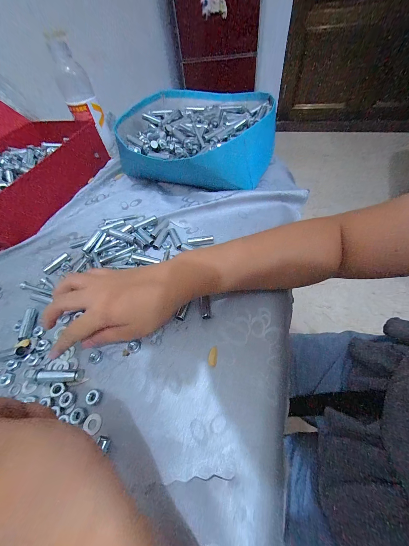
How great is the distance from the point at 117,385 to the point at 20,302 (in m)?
0.18

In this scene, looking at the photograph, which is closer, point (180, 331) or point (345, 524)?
point (180, 331)

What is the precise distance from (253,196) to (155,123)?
253 mm

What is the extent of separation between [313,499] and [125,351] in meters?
0.35

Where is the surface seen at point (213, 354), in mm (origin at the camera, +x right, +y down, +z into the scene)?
(9, 86, 224)

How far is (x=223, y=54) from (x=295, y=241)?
0.69 metres

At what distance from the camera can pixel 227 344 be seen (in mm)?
227

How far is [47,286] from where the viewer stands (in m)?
0.29

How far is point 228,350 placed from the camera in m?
0.22

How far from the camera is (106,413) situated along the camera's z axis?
0.20 meters

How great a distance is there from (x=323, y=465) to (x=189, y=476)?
0.900 feet

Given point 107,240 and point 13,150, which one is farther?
point 13,150

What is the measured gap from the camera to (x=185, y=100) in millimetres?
479

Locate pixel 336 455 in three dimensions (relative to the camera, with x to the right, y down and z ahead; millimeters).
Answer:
(197, 271, 314)

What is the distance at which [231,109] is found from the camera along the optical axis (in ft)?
1.30

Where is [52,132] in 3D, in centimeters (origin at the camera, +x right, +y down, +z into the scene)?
(-33.9, -31.3, 47.0)

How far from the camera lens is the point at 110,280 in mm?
212

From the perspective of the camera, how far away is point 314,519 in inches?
11.56

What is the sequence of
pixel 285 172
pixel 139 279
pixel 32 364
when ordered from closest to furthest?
pixel 139 279
pixel 32 364
pixel 285 172

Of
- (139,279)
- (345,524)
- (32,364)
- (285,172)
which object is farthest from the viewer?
(285,172)

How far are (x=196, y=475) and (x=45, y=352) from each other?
20.2cm

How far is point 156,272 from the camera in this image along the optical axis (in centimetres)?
20.3

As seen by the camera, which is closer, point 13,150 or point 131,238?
point 131,238
